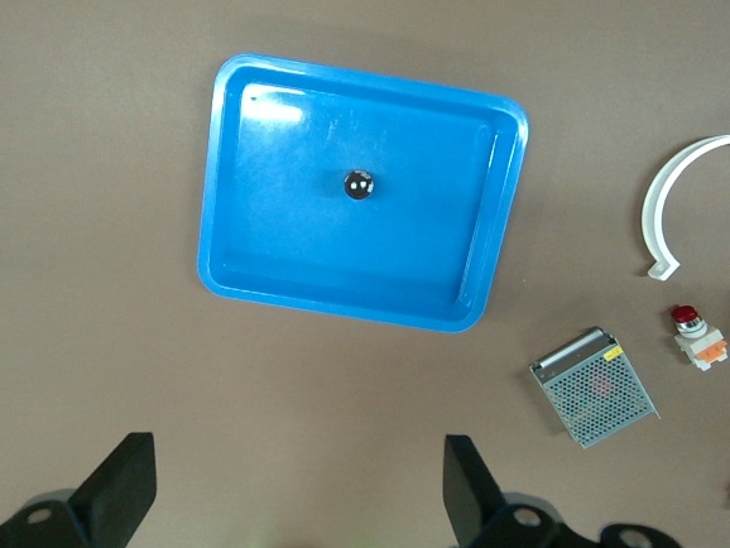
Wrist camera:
In the real world, how wide is the blue tray at pixel <406, 254>, in cm? Round it. Format: JSON
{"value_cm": 33}

Could you tell me how far apart the blue tray at pixel <406, 254> and the white curved clip at pixel <667, 264> really are, in cm? Round it. Format: JSON
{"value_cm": 30}

